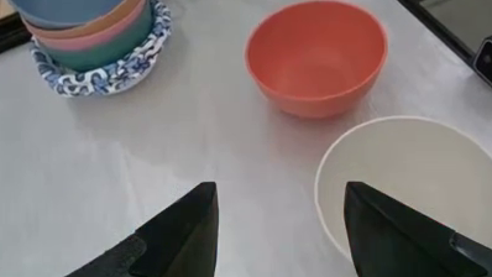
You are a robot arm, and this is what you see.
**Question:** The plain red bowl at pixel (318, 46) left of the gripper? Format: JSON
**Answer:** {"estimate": false}

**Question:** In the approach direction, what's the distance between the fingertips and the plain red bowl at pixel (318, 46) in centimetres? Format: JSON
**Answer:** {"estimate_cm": 41.0}

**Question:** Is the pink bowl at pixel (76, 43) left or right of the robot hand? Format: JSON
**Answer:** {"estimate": "left"}

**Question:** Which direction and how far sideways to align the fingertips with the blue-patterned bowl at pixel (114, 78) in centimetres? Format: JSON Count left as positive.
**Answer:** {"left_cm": 16.9}

